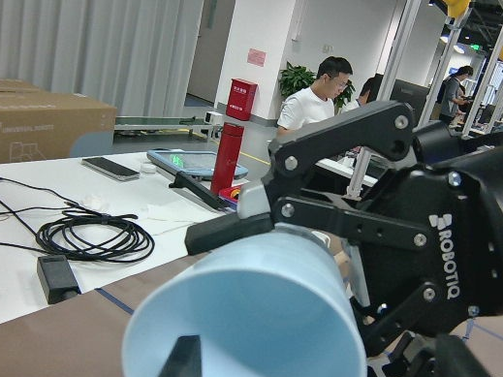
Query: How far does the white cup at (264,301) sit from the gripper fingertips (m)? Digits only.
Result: 0.062
